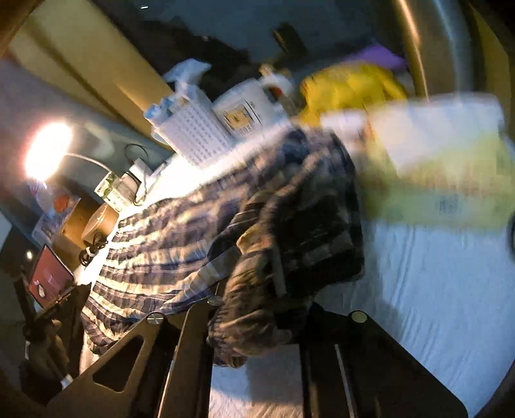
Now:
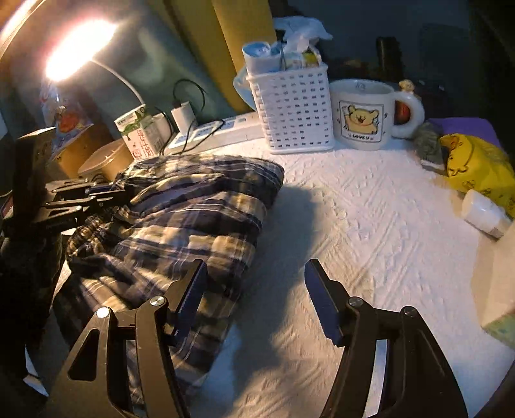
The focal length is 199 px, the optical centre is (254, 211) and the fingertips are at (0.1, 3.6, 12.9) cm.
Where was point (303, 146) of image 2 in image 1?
[210, 155]
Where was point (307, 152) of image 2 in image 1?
[215, 158]
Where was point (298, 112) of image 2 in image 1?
[193, 136]
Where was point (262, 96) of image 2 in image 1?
[169, 138]
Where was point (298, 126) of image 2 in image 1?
[199, 145]
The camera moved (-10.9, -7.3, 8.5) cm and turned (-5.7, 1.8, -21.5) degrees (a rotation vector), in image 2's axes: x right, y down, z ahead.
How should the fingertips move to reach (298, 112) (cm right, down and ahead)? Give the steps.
Match in image 1: (193, 136)
Lens distortion: too large to triangulate
Estimated depth ≈ 21.9 cm
Right of the camera ≈ 5.3 cm
Down from the camera ≈ -12.1 cm
Offset = (right, down, depth) − fingertips = (5.3, -12.1, 21.9) − (0.1, 3.6, 12.9) = (5.2, -15.7, 9.0) cm
Between the fingers? no
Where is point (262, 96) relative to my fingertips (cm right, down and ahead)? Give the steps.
Match in image 1: (169, 138)
Lens distortion: too large to triangulate
Estimated depth ≈ 21.1 cm
Right of the camera ≈ 0.9 cm
Down from the camera ≈ -13.8 cm
Offset = (right, down, depth) − fingertips = (0.9, -13.8, 21.1) − (0.1, 3.6, 12.9) = (0.8, -17.4, 8.2) cm
Between the fingers? no
